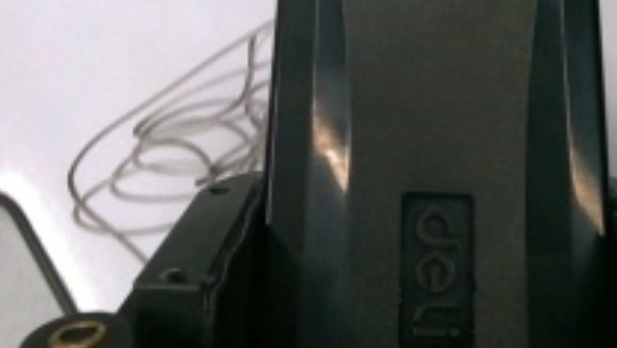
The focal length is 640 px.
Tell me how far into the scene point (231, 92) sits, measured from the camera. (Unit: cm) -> 19.1 cm
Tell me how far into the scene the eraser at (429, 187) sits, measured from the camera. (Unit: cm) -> 7.6 cm
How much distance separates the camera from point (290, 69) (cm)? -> 8.2 cm
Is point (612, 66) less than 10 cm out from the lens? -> no
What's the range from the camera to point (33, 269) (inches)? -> 7.3 in
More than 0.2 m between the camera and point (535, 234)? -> no
